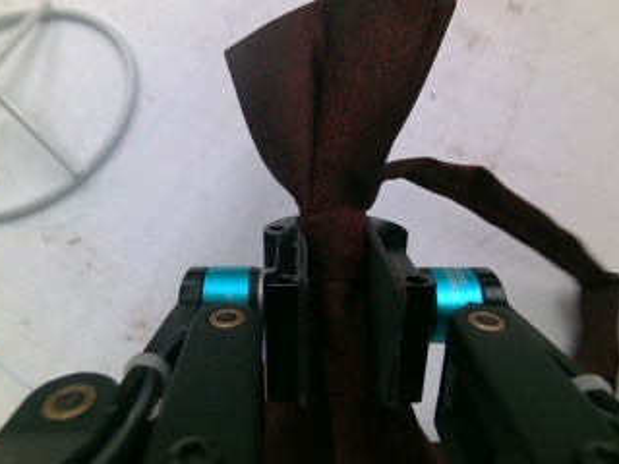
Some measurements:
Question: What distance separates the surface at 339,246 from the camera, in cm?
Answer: 9.1 cm or so.

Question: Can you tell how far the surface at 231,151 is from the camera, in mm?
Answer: I'd estimate 206 mm.

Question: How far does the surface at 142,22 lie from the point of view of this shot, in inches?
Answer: About 9.4 in from the camera.

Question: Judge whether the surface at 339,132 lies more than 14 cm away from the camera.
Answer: No.

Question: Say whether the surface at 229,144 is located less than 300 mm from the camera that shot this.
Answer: Yes.

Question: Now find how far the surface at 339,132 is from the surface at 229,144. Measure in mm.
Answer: Straight line: 135 mm.

